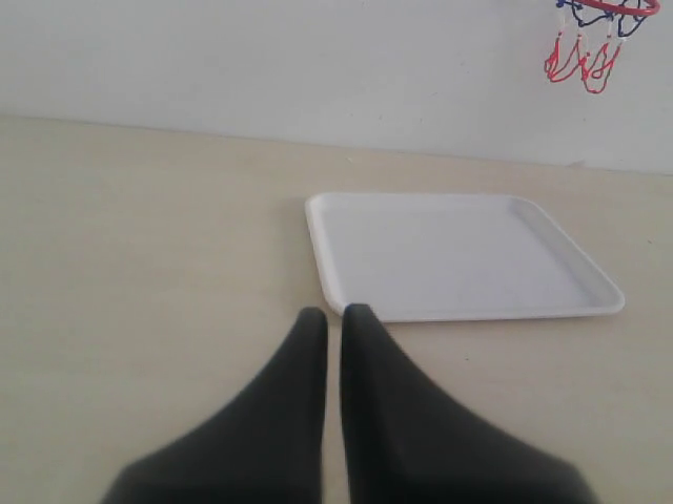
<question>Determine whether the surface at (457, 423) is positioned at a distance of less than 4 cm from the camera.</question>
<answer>No</answer>
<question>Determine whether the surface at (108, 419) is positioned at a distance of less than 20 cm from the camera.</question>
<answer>No</answer>
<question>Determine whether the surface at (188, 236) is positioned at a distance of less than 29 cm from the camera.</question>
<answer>No</answer>
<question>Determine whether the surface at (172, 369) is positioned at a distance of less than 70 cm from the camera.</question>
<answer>Yes</answer>
